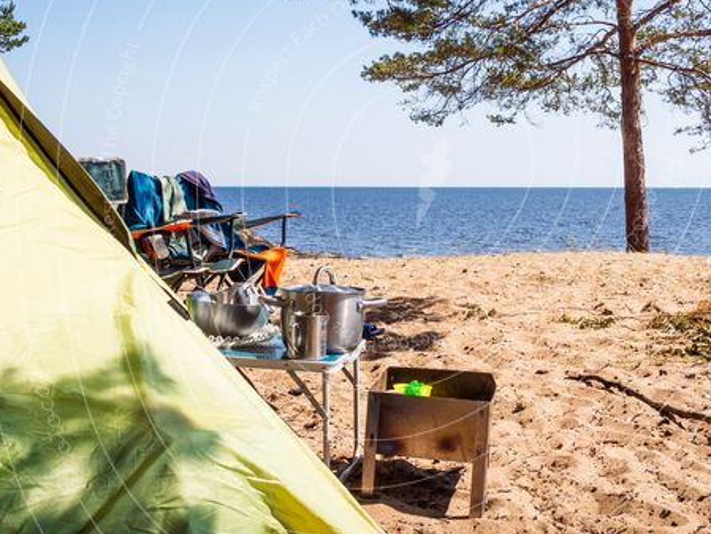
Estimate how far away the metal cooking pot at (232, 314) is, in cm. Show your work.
Opposite edges: (191, 318), (269, 306)
True size ~ 32.9 cm
Size in pixels = sqrt((269 - 191)**2 + (318 - 306)**2) = 79 px
Focal length ~ 760 px
Depth = focal length * true size / size in pixels = 760 * 32.9 / 79 = 316.5 cm
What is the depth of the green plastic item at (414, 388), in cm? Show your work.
Opposite edges: (392, 385), (432, 389)
True size ~ 17.2 cm
Size in pixels = sqrt((432 - 392)**2 + (389 - 385)**2) = 40 px
Depth = focal length * true size / size in pixels = 760 * 17.2 / 40 = 326.8 cm
